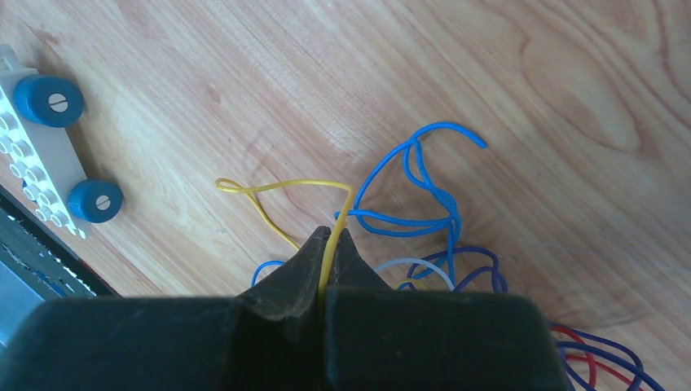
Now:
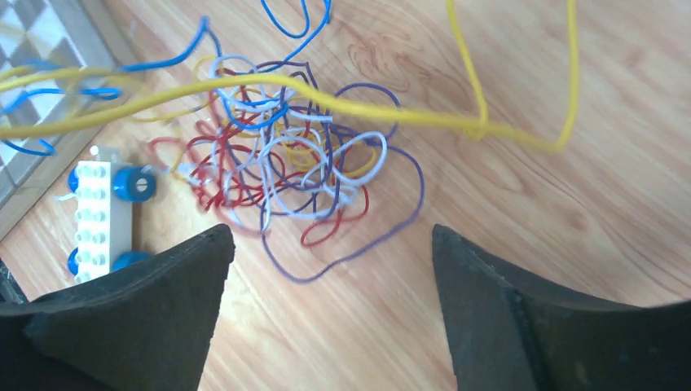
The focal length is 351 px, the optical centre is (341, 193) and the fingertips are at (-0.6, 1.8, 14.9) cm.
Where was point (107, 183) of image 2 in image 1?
[10, 107]
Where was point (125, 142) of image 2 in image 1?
[21, 34]
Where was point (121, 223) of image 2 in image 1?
[58, 155]
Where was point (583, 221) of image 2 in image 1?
out of view
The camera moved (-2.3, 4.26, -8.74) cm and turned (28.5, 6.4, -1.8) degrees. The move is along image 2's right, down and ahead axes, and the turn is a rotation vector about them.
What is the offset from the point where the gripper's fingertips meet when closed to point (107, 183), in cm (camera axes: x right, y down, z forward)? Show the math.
In image 1: (10, 107)
Lens distortion: small
Without the rotation = (10, 107) rotated by (-28.5, -6.4, 1.8) degrees = (-70, 273)
Shift in x = -70 − 107 = -177 px
Pixels from centre = -70 − 341 = -411 px
Depth = (focal length × move right − pixels from centre × move ahead) / shift = (351 × (-2.3) − (-411) × (-8.74)) / (-177) = (-807.3 − 3592.14) / (-177) = -4399.44 / (-177) = 24.9 cm
Right of the camera ≈ -16.8 cm
Down from the camera ≈ -0.7 cm
Offset = (right, down, depth) − fingertips = (-16.8, -0.7, 24.9) − (-0.6, 1.8, 14.9) = (-16.2, -2.5, 10.0) cm
If I closed now, would that point be between the fingertips? no
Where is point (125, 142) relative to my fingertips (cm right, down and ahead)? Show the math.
In image 1: (21, 34)
Lens distortion: small
Without the rotation = (21, 34) rotated by (-28.5, -6.4, 1.8) degrees = (-17, 202)
Shift in x = -17 − 125 = -142 px
Pixels from centre = -17 − 341 = -358 px
Depth = (focal length × move right − pixels from centre × move ahead) / shift = (351 × (-2.3) − (-358) × (-8.74)) / (-142) = (-807.3 − 3128.92) / (-142) = -3936.22 / (-142) = 27.7 cm
Right of the camera ≈ -17.3 cm
Down from the camera ≈ -4.0 cm
Offset = (right, down, depth) − fingertips = (-17.3, -4.0, 27.7) − (-0.6, 1.8, 14.9) = (-16.7, -5.8, 12.8) cm
If I closed now, would that point be between the fingertips? no
